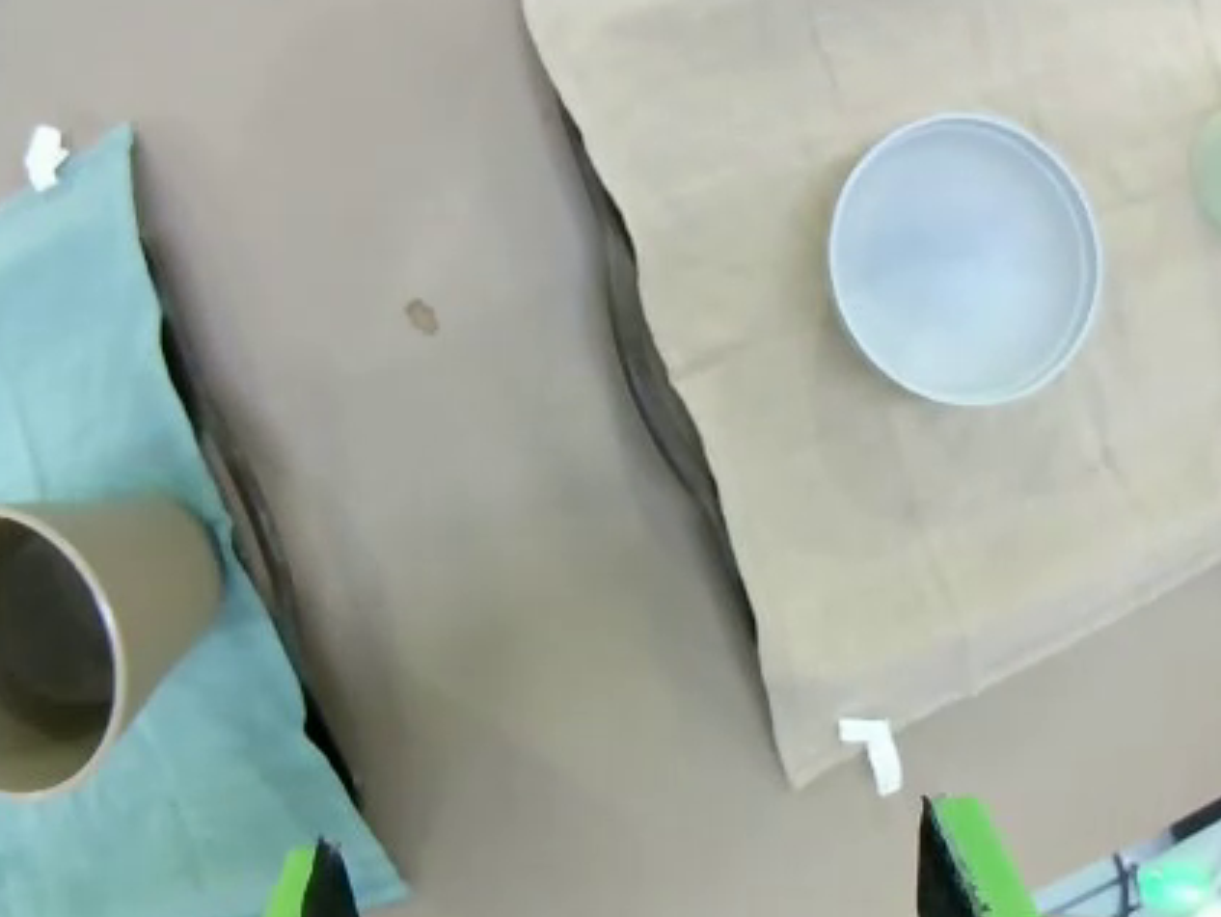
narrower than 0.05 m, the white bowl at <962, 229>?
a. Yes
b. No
b

